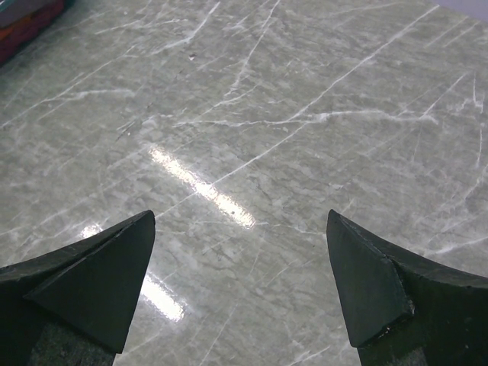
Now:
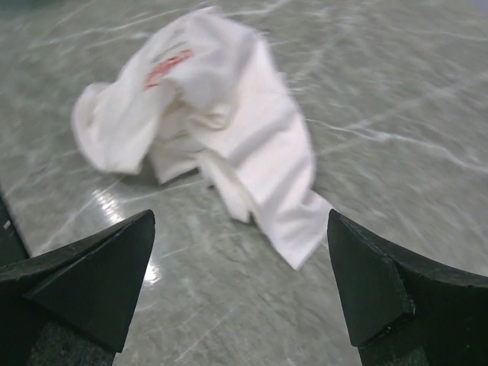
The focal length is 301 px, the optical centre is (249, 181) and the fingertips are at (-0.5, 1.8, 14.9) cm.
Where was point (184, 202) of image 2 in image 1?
[161, 231]
